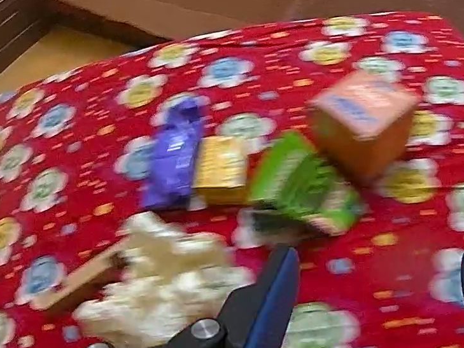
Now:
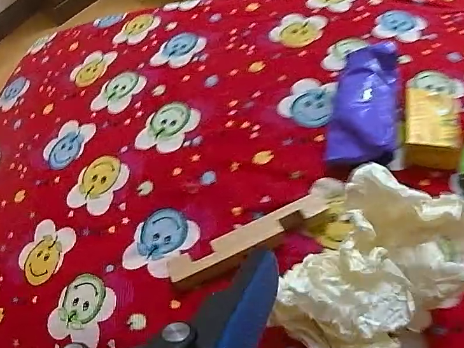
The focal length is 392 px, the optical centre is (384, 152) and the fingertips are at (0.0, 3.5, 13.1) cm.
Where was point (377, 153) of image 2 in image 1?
[172, 198]
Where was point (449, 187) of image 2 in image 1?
[237, 220]
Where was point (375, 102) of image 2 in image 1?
[176, 154]
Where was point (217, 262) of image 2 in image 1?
[67, 294]
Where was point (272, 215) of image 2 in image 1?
[100, 256]
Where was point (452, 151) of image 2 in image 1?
[236, 190]
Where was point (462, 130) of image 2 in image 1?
[249, 169]
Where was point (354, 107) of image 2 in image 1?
[159, 160]
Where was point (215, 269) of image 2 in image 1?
[69, 299]
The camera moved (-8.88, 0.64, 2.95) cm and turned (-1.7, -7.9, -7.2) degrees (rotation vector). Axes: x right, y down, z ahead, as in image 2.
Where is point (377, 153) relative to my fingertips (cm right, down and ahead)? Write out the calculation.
Same point in image 1: (172, 198)
Lens distortion: too large to triangulate
Depth: about 18.1 cm
Right of the camera = (x - centre x) * depth / focal length = (377 - 384) * 18.1 / 392 = -0.3 cm
Down from the camera = (y - centre y) * depth / focal length = (153 - 152) * 18.1 / 392 = 0.0 cm
Offset = (right, down, depth) - fingertips = (-0.3, 0.0, 18.1) - (0.0, 3.5, 13.1) = (-0.3, -3.5, 5.0) cm
If I closed now, would that point be between the fingertips? no
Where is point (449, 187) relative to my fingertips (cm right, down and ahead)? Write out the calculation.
Same point in image 1: (237, 220)
Lens distortion: large, but it has little effect on this depth
Corrected for the turn = (237, 220) rotated by (1.7, 7.9, 7.2) degrees = (290, 191)
Parallax in x = 290 - 449 = -159 px
Pixels from centre = 290 - 384 = -94 px
Depth = (focal length * move right - pixels from centre * move ahead) / parallax = (392 * (-8.88) - (-94) * 2.95) / (-159) = (-3480.96 - (-277.3)) / (-159) = -3203.66 / (-159) = 20.1 cm
Right of the camera = (x - centre x) * depth / focal length = (449 - 384) * 20.1 / 392 = 3.3 cm
Down from the camera = (y - centre y) * depth / focal length = (187 - 152) * 20.1 / 392 = 1.8 cm
Offset = (right, down, depth) - fingertips = (3.3, 1.8, 20.1) - (0.0, 3.5, 13.1) = (3.3, -1.7, 7.0) cm
If I closed now, would that point be between the fingertips? no
